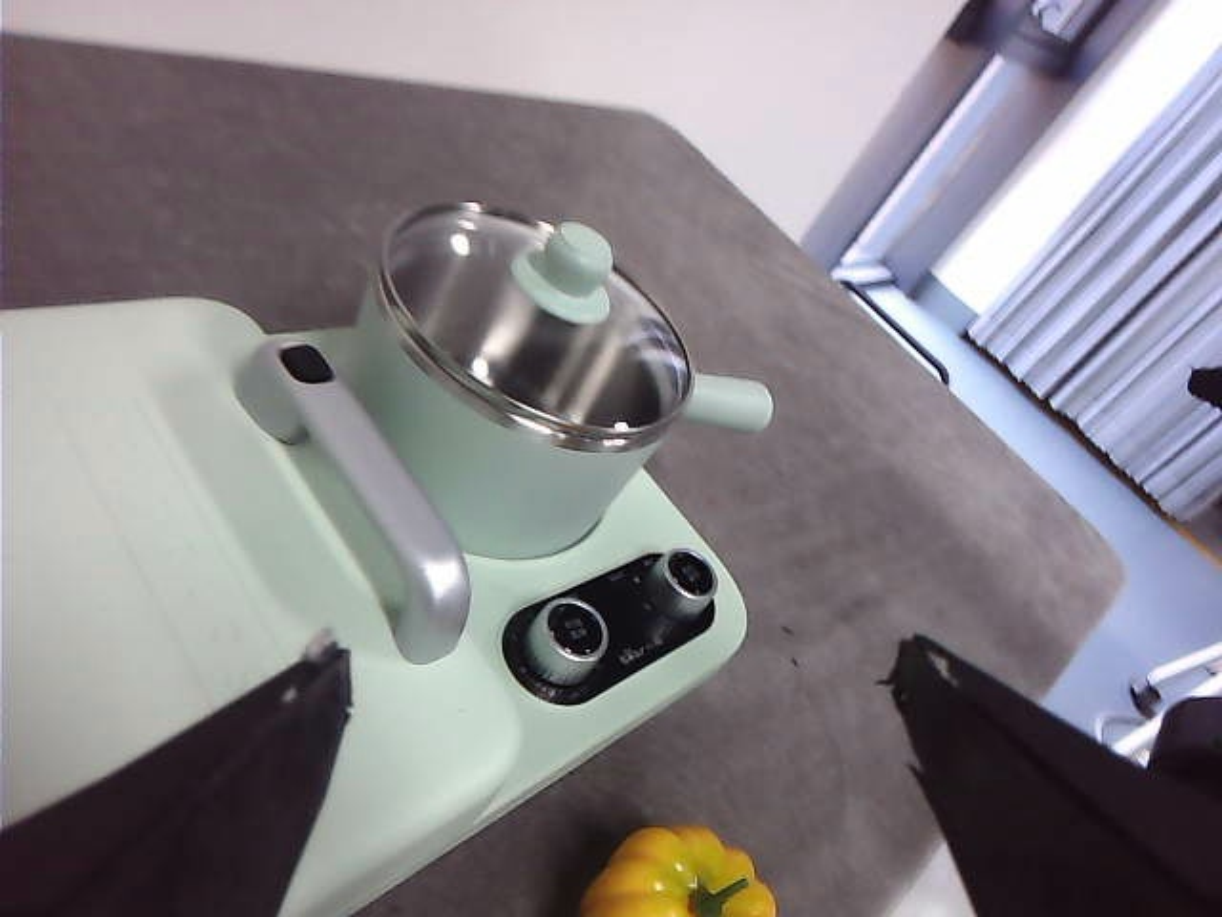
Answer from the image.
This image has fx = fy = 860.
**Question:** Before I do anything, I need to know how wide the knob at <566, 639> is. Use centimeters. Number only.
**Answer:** 3.3

